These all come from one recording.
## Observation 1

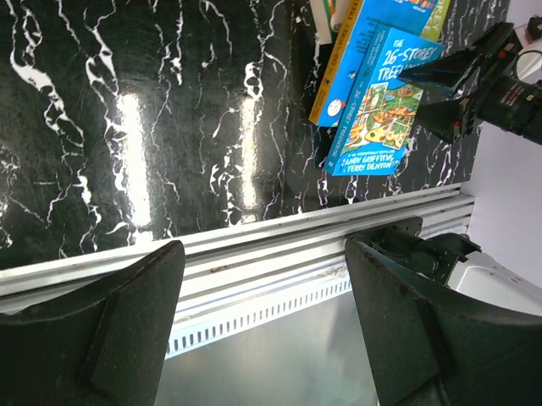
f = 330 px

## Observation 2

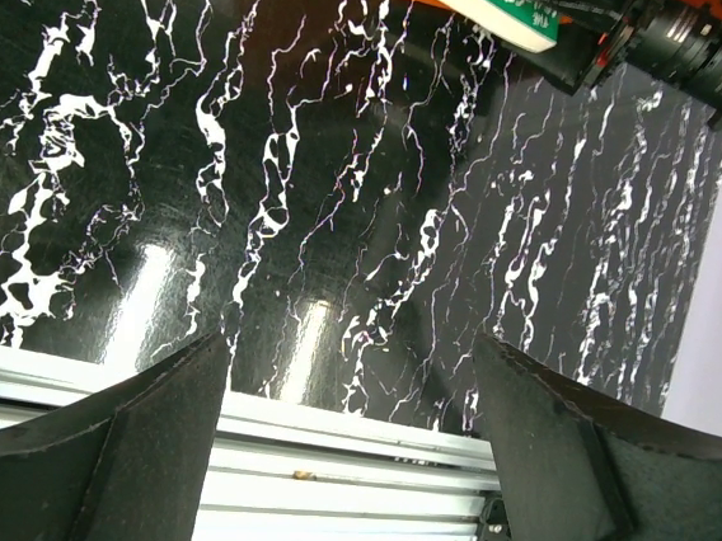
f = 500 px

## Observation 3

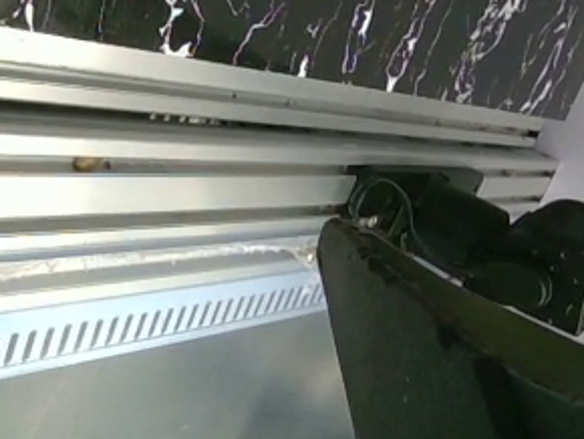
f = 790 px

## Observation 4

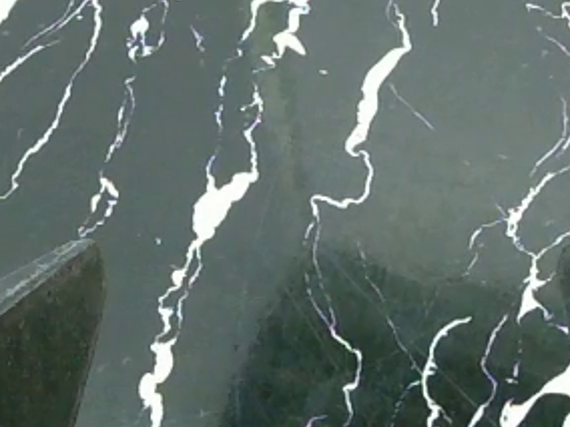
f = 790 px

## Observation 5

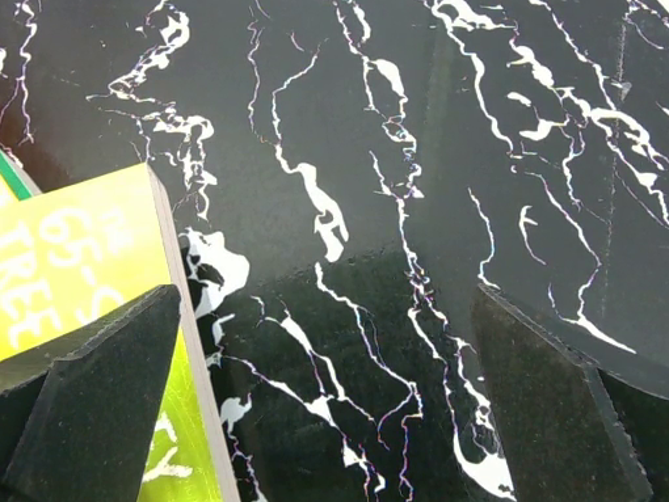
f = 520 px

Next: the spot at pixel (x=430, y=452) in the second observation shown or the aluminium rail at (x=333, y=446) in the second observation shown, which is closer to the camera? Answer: The aluminium rail at (x=333, y=446) in the second observation shown.
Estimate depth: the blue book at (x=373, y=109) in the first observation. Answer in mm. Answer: 439 millimetres.
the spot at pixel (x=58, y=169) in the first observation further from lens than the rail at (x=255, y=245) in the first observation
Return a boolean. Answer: False
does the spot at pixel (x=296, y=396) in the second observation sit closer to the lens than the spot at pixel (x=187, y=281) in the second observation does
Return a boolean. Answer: False
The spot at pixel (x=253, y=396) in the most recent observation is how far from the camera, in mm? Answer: 200 millimetres.
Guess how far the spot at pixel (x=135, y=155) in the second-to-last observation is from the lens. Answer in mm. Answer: 272 millimetres.
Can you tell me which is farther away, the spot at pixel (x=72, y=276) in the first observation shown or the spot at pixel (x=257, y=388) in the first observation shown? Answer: The spot at pixel (x=257, y=388) in the first observation shown.
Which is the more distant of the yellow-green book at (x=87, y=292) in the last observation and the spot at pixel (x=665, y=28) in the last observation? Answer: The spot at pixel (x=665, y=28) in the last observation.
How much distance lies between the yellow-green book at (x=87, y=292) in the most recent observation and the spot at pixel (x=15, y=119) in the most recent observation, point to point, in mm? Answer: 155 millimetres.
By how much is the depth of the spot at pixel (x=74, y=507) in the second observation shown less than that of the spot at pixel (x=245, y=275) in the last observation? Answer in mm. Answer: 155 millimetres.
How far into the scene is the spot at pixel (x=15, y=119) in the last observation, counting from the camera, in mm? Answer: 266 millimetres.
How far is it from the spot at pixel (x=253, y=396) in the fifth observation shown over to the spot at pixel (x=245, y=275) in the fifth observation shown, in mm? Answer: 51 millimetres.
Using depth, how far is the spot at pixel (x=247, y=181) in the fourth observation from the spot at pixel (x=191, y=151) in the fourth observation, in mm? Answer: 24 millimetres.
